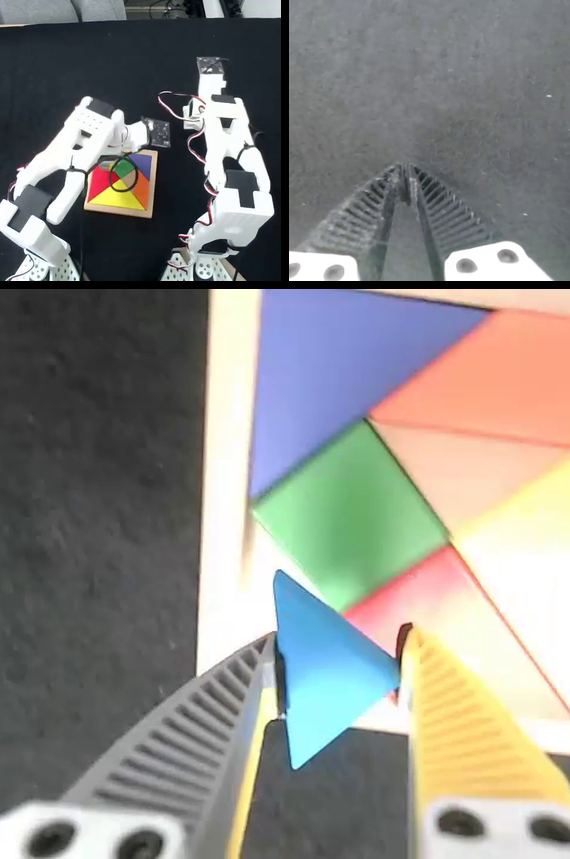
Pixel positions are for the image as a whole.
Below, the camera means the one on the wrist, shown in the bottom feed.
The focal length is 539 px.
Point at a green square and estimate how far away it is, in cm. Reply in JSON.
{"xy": [347, 515], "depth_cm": 14.2}
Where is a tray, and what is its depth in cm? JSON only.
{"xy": [228, 467], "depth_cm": 13.9}
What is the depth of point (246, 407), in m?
0.13
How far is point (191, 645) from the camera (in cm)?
16.4
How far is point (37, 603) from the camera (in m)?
0.16
